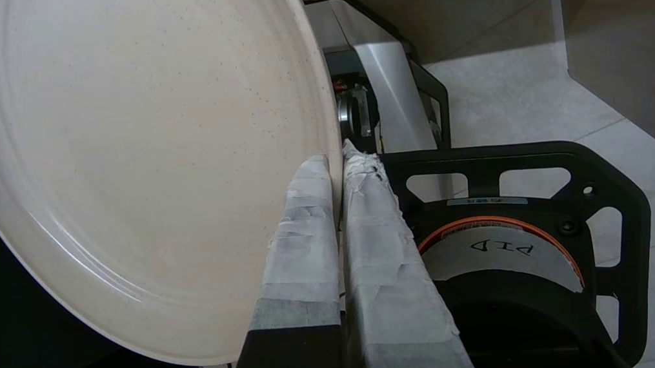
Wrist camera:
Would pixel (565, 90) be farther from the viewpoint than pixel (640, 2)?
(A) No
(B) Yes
(B) Yes
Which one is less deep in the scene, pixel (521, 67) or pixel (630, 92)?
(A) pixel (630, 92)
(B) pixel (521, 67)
(A) pixel (630, 92)
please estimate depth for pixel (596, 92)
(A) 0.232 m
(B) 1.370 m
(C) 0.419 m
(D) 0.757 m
(D) 0.757 m
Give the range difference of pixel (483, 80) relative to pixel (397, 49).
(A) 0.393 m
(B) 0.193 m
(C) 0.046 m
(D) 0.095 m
(B) 0.193 m
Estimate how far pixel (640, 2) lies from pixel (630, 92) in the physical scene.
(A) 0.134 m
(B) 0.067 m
(A) 0.134 m
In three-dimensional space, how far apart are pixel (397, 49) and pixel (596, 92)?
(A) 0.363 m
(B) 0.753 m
(A) 0.363 m
